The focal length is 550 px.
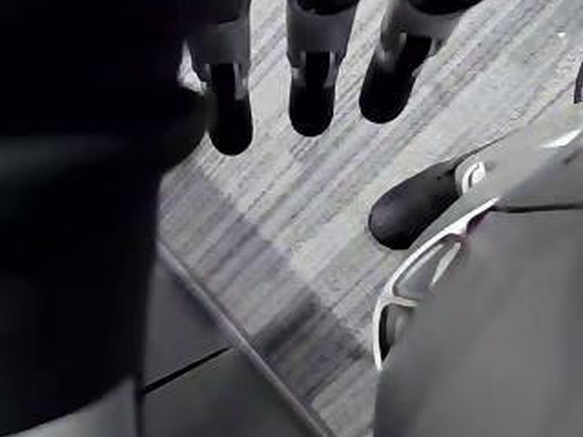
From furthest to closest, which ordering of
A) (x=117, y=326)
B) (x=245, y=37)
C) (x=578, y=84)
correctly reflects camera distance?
(x=578, y=84), (x=245, y=37), (x=117, y=326)

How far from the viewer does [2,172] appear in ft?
0.159

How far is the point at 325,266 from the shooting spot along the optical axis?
0.639 metres

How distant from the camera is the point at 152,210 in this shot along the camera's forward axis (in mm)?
65

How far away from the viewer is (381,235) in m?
0.605

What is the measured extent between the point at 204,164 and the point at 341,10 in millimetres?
562

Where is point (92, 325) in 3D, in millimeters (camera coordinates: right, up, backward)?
(-22, -12, -60)

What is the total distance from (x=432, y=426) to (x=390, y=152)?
1.627 ft

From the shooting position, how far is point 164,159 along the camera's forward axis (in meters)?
0.061

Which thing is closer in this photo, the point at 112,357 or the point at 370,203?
the point at 112,357

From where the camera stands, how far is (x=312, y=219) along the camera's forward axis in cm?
64.3

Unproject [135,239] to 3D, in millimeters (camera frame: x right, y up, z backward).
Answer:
(-18, -2, -63)

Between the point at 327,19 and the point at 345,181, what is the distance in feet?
1.654

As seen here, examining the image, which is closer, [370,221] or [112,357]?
[112,357]

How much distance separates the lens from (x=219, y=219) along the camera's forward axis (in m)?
0.670

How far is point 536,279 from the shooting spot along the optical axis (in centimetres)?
16.3

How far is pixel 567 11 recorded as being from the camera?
582mm

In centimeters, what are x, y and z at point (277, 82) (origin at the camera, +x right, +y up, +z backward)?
(-1.6, 15.9, -65.3)

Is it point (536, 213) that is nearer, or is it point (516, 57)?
point (536, 213)

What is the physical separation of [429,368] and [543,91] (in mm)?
504

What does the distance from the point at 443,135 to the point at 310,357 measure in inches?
11.40

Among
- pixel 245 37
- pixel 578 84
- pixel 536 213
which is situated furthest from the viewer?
pixel 578 84

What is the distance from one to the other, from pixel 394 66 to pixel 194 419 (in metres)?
0.257
